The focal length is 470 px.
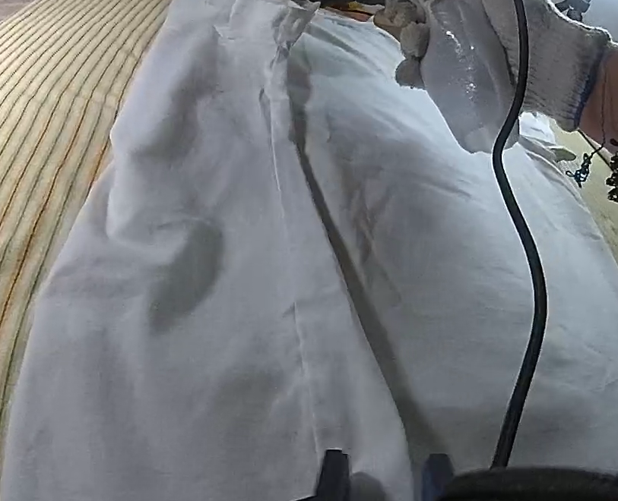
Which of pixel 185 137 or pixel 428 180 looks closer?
pixel 185 137

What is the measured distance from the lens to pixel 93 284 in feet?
0.507

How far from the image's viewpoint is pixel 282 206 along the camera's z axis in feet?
0.682

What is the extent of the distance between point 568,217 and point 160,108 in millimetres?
298

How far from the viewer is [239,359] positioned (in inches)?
5.91

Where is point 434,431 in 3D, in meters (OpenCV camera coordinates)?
(0.044, 0.064, 0.151)

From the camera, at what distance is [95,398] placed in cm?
12.6

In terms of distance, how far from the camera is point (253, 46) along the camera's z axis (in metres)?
0.319

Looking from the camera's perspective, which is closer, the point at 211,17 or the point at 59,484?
the point at 59,484

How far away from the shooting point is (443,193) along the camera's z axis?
10.41 inches

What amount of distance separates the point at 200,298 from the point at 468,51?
0.666 ft

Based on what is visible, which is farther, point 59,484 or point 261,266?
point 261,266

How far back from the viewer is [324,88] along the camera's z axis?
12.26 inches

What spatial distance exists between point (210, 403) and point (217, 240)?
7.0cm

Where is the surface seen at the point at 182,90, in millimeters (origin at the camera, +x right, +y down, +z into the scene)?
(-73, -92, 249)

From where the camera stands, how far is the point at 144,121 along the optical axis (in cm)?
22.1

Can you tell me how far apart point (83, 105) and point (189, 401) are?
183 mm
